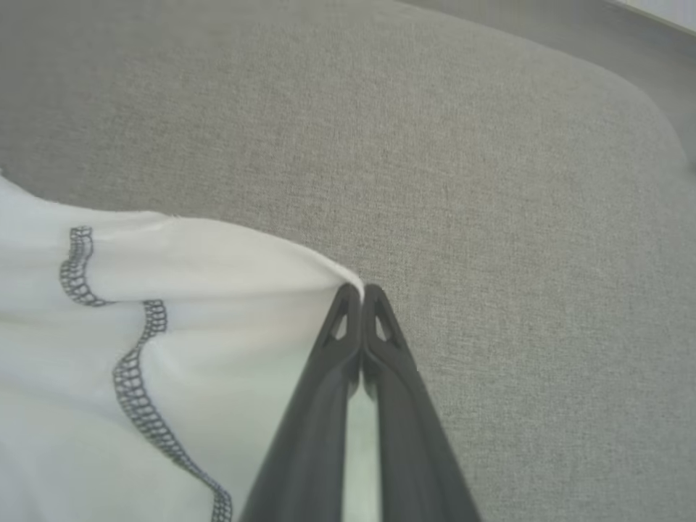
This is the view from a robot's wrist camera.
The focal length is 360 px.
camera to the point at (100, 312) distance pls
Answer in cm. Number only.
13.5
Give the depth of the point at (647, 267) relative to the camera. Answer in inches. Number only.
8.9
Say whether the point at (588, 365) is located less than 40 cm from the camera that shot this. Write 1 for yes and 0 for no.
1
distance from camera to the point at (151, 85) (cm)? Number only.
18.4
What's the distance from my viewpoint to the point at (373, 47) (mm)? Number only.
231
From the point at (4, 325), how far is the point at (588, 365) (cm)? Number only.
26.7
